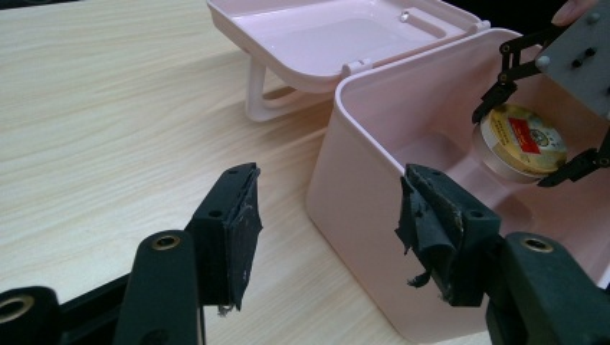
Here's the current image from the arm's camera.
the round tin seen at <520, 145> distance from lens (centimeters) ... 24.9
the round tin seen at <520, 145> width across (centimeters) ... 6.4
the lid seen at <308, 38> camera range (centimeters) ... 29.2
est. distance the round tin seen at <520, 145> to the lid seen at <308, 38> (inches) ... 8.0
